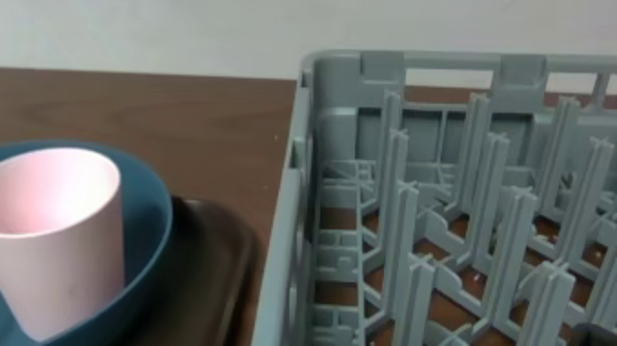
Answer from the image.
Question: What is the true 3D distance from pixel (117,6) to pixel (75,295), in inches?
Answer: 15.3 in

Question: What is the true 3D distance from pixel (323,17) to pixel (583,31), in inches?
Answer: 9.2 in

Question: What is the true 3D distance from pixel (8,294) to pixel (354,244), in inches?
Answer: 7.9 in

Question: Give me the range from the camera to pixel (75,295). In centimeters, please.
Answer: 26.9 cm

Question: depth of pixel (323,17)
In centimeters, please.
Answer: 56.2 cm

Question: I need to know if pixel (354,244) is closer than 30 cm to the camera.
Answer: no

